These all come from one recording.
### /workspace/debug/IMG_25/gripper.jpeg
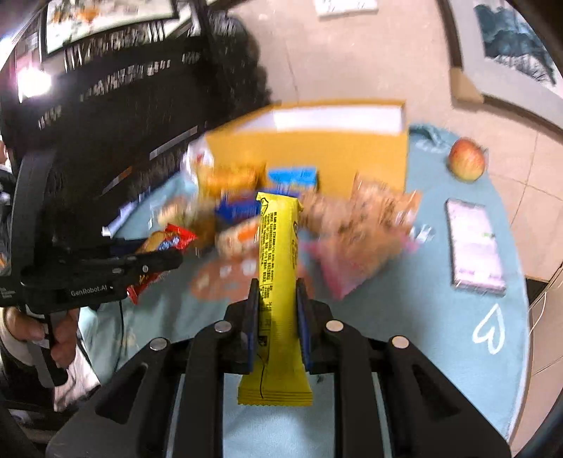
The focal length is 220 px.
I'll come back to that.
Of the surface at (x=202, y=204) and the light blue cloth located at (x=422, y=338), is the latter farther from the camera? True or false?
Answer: false
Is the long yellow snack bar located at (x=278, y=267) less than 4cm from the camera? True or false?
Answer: false
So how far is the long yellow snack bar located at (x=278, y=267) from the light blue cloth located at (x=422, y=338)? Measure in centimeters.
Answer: about 15.5cm
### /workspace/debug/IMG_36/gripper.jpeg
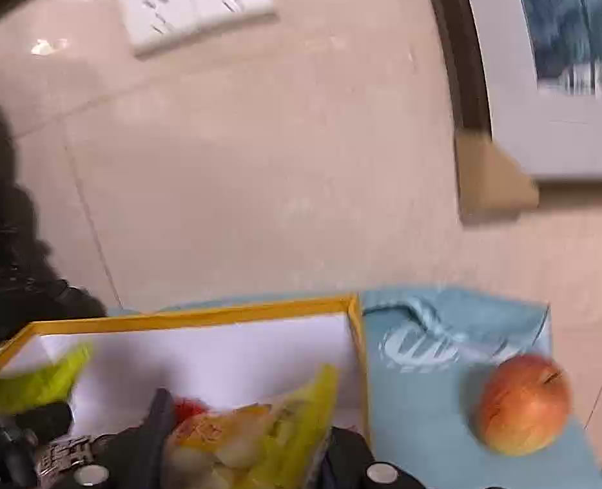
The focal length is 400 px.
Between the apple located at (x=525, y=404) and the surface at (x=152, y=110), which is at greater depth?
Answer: the surface at (x=152, y=110)
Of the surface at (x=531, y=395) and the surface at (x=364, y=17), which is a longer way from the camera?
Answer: the surface at (x=364, y=17)
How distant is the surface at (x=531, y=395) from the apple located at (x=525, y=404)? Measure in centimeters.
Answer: about 0.8cm
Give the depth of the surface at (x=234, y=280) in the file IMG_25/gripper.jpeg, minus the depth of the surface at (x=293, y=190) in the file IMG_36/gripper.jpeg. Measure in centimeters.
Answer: -20.7cm
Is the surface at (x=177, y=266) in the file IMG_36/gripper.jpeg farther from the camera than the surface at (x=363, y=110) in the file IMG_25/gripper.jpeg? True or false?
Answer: true
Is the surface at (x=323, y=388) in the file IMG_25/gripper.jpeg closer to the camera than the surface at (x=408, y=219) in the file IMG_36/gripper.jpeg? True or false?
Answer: true
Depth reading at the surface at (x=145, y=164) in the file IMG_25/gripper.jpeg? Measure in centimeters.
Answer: about 43.7cm
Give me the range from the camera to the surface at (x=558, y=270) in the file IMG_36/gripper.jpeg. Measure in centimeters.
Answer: about 46.7cm
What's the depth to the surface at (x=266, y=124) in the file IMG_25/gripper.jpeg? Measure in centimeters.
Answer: about 48.2cm
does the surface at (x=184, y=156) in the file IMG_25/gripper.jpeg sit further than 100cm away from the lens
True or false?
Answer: false
